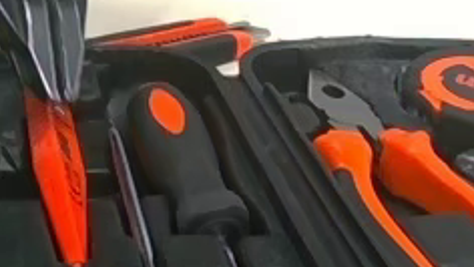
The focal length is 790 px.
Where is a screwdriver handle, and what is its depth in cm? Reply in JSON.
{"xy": [171, 139], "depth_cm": 26.3}
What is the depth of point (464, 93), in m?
0.305
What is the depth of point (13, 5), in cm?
25.9
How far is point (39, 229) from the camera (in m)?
0.224
